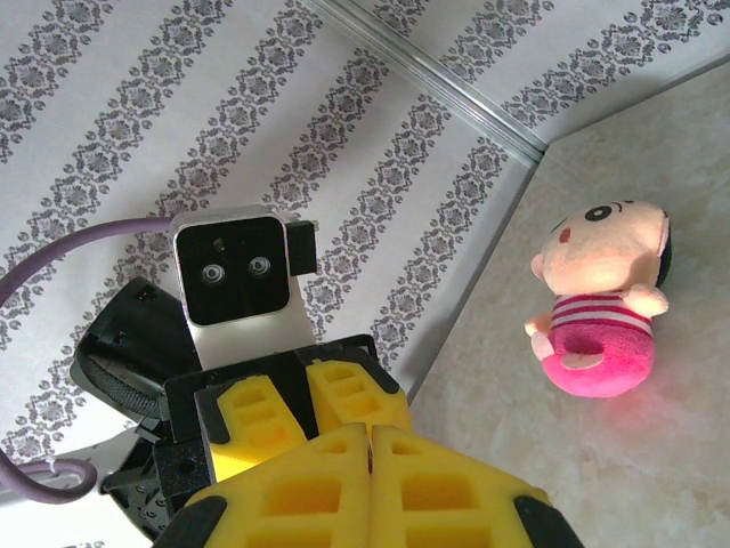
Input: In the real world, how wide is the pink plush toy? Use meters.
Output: 0.093 m
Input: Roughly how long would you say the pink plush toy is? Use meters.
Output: 0.168 m
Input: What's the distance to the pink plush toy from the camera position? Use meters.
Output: 0.368 m
